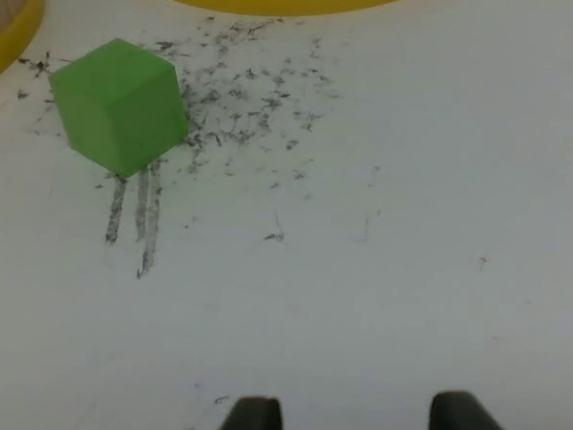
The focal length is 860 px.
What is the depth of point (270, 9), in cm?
41.0
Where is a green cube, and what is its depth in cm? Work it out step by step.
Location: (115, 87)
Edge pixels: (94, 50), (150, 162)
Size in the image = √((150 - 94)² + (162 - 50)²) = 125 px
Real size ≈ 4.7 cm
Distance = focal length · real size / size in the image = 860 · 4.7 / 125 = 32.3 cm
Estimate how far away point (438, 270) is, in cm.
28.6
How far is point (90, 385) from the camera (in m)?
0.259
